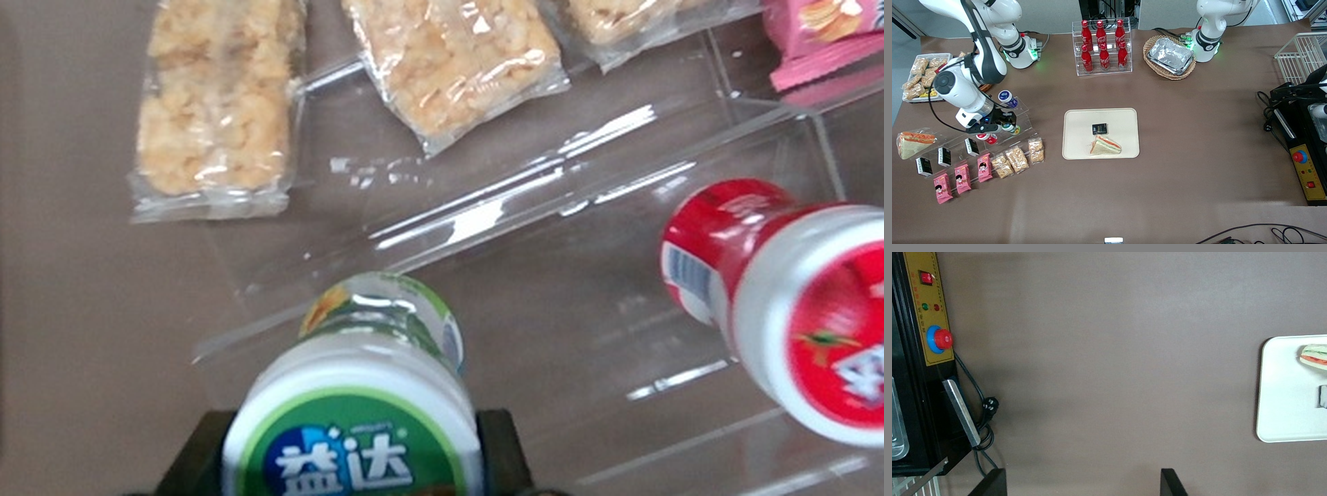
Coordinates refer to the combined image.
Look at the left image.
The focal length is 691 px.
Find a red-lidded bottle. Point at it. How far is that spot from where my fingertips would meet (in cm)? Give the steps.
Where the fingertips would meet: pixel (363, 437), depth: about 15.5 cm
Red-lidded bottle: pixel (854, 327), depth: about 15.4 cm
Forward = object depth - fingertip depth = 15.4 - 15.5 = -0.1 cm
Right of the fingertips: about 11.1 cm
Down from the fingertips: about -2.5 cm
Total distance = sqrt(forward^2 + right^2 + down^2) = sqrt((-0.1)^2 + 11.1^2 + (-2.5)^2) = 11.4 cm
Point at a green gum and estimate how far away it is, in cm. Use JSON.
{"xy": [348, 488], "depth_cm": 13.4}
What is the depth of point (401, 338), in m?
0.15
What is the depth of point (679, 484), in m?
0.34
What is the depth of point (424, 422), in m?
0.13
